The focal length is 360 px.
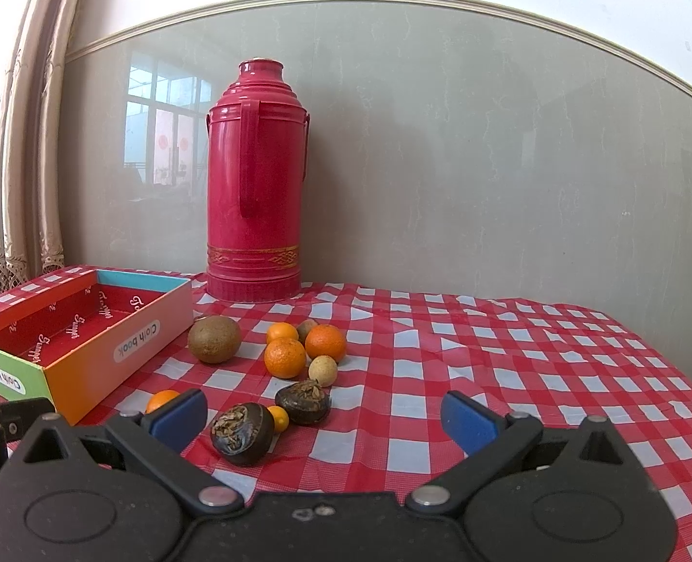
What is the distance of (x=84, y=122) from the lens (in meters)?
0.615

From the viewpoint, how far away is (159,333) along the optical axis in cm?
33.5

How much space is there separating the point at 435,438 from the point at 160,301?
0.945ft

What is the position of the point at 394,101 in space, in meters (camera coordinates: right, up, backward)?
(0.084, 0.303, -0.554)

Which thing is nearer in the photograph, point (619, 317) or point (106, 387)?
point (106, 387)

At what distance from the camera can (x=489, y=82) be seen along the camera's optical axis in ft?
1.715

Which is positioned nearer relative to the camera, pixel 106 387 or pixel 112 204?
pixel 106 387

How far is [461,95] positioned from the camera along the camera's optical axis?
0.536 m

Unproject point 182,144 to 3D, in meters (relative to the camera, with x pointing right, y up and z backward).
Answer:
(-0.309, 0.270, -0.609)

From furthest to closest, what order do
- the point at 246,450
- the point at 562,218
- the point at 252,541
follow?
the point at 562,218 > the point at 246,450 > the point at 252,541

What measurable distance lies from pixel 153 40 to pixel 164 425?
2.658 feet

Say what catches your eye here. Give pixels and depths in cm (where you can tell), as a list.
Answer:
- small orange fruit (279, 418): 23.5 cm
- brown fruit (215, 340): 31.9 cm
- pale small fruit (323, 370): 30.2 cm
- lone orange (163, 401)

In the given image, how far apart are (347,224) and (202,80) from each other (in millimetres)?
400

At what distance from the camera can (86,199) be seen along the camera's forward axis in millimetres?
658

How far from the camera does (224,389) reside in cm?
29.3

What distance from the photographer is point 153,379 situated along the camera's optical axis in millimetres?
288

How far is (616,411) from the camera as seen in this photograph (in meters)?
0.267
